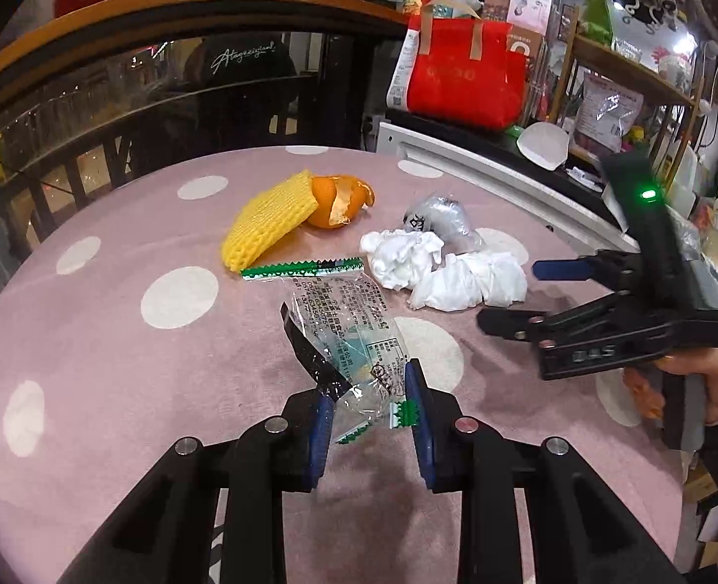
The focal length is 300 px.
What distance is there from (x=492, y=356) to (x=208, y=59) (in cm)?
122.2

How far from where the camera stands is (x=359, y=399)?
0.123 meters

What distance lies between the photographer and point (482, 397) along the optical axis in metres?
0.177

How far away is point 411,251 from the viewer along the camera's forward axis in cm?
21.9

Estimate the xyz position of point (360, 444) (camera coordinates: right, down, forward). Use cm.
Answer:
(0.0, 8.3, 15.2)

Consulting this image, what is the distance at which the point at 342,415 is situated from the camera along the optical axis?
0.128 m

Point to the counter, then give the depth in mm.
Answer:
[126, 381], 155 mm

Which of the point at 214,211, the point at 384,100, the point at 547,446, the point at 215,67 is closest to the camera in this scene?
the point at 547,446

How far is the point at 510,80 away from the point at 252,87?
2.947 feet

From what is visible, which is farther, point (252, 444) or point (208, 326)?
point (208, 326)

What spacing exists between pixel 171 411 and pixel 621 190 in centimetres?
27.2

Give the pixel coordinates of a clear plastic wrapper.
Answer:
[346,336]

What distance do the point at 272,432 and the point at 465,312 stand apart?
0.630ft

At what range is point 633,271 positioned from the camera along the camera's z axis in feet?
0.453

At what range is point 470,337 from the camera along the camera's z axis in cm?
21.3

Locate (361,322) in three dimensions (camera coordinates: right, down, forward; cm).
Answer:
(0.1, 1.4, 13.5)

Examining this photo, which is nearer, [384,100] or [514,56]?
[514,56]

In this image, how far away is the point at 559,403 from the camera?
0.569ft

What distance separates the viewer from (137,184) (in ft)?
1.169
